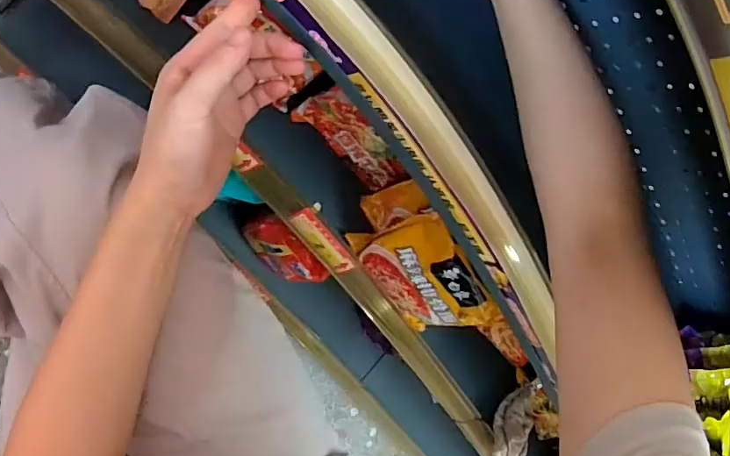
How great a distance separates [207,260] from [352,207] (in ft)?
0.922

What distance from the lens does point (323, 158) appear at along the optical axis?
24.26 inches

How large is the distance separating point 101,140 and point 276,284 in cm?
56.5

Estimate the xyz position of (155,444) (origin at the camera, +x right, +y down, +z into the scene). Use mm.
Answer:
(-151, 158, 350)

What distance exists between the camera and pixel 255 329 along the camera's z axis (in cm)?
42.0

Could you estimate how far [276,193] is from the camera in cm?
61.1

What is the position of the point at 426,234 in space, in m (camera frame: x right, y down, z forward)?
(0.065, 0.005, 0.570)

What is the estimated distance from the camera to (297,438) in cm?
44.8

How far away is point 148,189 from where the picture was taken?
29.2cm

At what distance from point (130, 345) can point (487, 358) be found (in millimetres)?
567

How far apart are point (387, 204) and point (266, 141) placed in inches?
6.29

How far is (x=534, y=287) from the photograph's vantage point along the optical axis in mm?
402

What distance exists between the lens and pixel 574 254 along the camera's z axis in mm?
313

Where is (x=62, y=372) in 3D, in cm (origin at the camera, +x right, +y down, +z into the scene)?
(-18.0, 8.3, 27.8)

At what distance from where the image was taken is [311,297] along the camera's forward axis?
35.59 inches

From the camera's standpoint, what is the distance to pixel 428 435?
1113 millimetres
